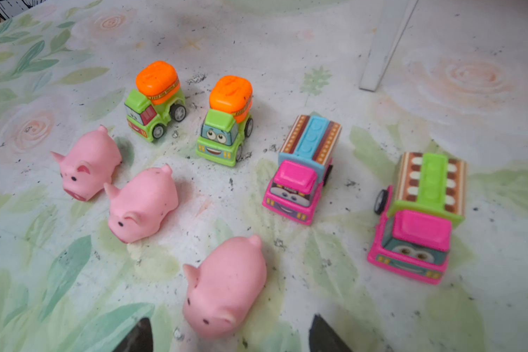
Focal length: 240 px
Query: Advance the TCP 8 cm along its approach direction: would it remain short of the truck near column 291, row 197?
a. Yes
b. No
Result: b
Query: Determine the lateral and vertical displacement of the end effector required to align it with the pink pig near column 226, row 283 in the gripper frame. I need it in cm.
Result: 0.1 cm to the left, 0.7 cm up
Query: How far left or right should I steer the arm to line up with the truck near column 291, row 197?
a. 3.4 cm to the right
b. 3.4 cm to the left
Result: a
Query: how far till the fingertips are even with the pink pig near column 226, row 283
I need it in cm.
Result: 1.6 cm
Query: up or down, tool frame, gripper line to the truck near column 291, row 197, how far
a. 2.9 cm down
b. 2.9 cm up
Result: b
